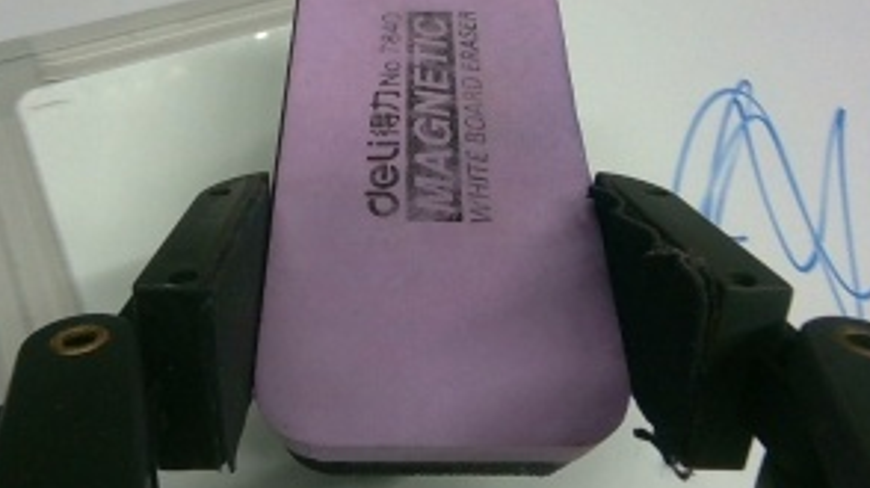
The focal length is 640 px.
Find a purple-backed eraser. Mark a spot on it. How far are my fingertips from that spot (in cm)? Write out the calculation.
Where the fingertips would meet: pixel (428, 238), depth ≈ 11.2 cm
Purple-backed eraser: pixel (442, 347), depth ≈ 8.0 cm
Forward = object depth - fingertip depth = 8.0 - 11.2 = -3.2 cm
Right of the fingertips ≈ -0.1 cm
Down from the fingertips ≈ 1.2 cm
Total distance = √(forward² + right² + down²) = √((-3.2)² + (-0.1)² + 1.2²) = 3.4 cm
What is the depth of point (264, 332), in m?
0.082
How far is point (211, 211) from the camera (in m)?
0.084
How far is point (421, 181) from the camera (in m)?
0.090
